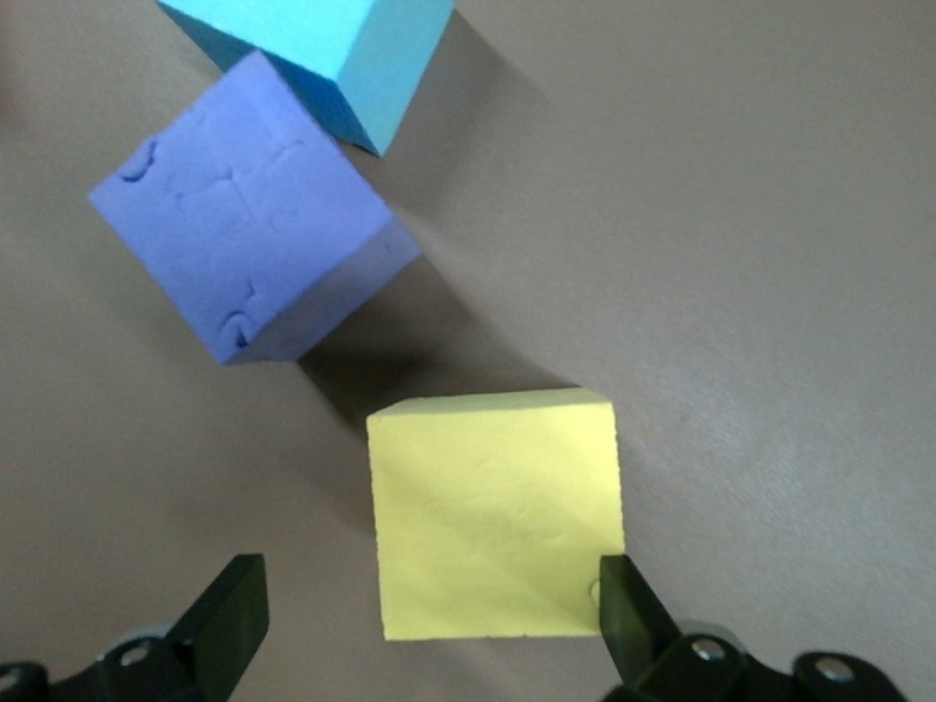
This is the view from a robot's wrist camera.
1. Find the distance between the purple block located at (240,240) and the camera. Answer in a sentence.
The purple block located at (240,240) is at a depth of 14.8 cm.
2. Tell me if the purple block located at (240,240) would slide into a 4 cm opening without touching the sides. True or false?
false
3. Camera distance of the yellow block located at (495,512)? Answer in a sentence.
From the lens, the yellow block located at (495,512) is about 14.3 cm away.
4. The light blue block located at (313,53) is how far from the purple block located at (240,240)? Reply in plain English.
Straight-line distance, the purple block located at (240,240) to the light blue block located at (313,53): 5.3 cm.
